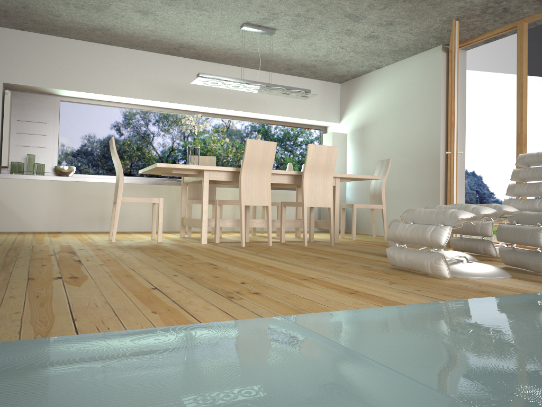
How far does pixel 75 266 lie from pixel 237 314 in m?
1.52

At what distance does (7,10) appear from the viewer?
5.14 meters

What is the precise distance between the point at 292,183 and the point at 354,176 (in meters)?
0.71

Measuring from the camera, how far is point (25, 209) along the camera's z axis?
5711 mm

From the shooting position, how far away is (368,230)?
23.0 feet

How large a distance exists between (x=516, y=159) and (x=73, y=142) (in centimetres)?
541

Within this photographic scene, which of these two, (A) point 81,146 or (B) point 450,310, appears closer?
(B) point 450,310

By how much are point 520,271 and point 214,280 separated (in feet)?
6.80

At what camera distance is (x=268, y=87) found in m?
5.34

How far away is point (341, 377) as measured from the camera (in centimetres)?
107

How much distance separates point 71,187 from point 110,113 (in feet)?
4.12

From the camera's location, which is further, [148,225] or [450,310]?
[148,225]

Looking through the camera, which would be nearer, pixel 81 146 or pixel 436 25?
pixel 436 25

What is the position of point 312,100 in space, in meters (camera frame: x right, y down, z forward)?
(0.66, -1.42, 7.56)

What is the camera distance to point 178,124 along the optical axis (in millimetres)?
7010

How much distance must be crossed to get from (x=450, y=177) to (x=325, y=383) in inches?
173

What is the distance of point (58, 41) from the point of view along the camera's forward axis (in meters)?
5.91

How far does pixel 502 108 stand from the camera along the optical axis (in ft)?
67.0

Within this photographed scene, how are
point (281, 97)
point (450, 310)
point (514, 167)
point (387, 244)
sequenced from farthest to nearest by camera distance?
point (514, 167)
point (281, 97)
point (387, 244)
point (450, 310)

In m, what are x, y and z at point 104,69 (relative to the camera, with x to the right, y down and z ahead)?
(-2.19, -1.57, 6.15)

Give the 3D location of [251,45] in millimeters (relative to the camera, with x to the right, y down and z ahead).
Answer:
(-250, -1855, 6070)

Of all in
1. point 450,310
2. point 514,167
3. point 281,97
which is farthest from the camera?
point 514,167

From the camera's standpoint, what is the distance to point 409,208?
625 cm
